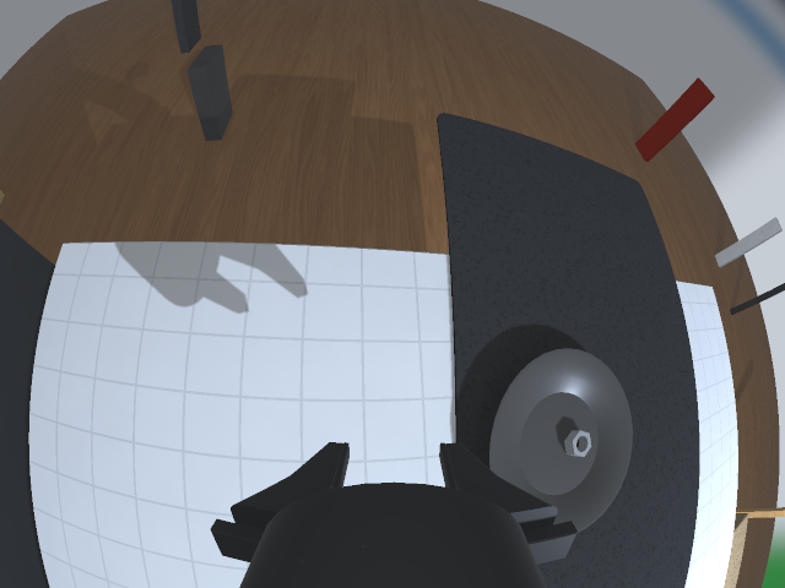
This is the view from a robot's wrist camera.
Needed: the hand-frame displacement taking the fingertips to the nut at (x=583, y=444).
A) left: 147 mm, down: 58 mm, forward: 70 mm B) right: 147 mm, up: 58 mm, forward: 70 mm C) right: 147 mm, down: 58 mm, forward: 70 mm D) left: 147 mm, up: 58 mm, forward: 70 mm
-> C
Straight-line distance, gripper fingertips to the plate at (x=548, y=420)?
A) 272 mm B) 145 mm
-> B
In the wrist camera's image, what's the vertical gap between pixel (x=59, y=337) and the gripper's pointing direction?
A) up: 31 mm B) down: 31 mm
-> A
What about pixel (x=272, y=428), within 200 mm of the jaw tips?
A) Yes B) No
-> A
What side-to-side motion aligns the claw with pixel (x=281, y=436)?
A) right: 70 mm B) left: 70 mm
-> B
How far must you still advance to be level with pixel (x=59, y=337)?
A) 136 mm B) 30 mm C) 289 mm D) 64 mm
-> B
